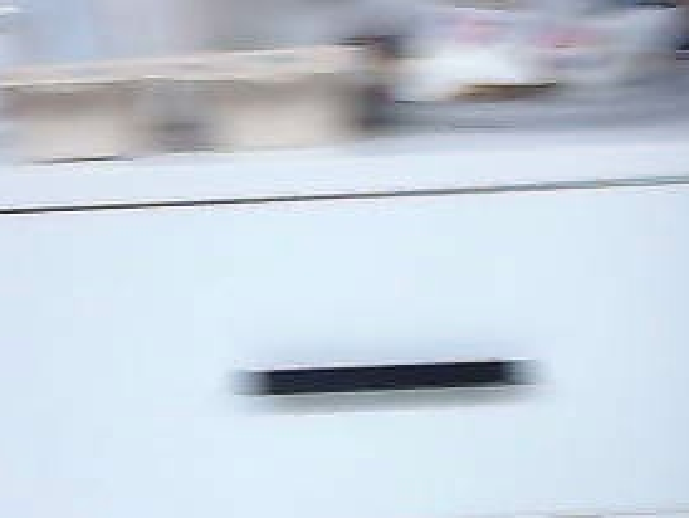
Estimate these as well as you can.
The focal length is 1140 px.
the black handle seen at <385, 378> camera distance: 61.9 cm
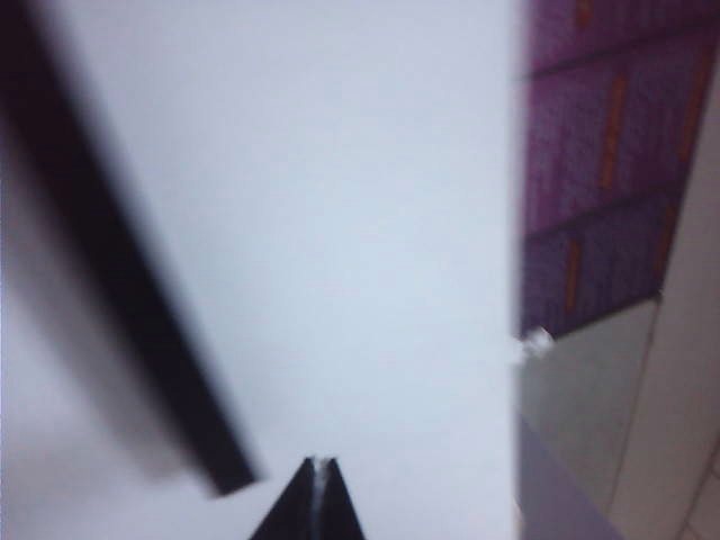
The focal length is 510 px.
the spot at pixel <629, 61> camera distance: 113.0 cm
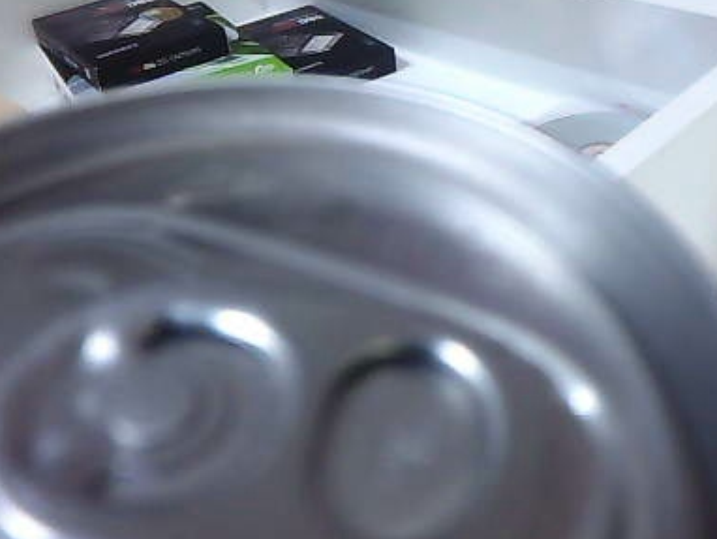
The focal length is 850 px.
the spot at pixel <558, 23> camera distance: 53.6 cm
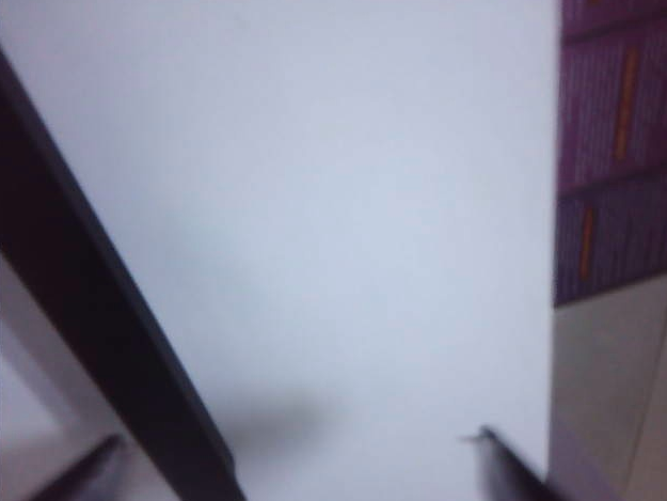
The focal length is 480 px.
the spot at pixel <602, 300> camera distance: 156.2 cm
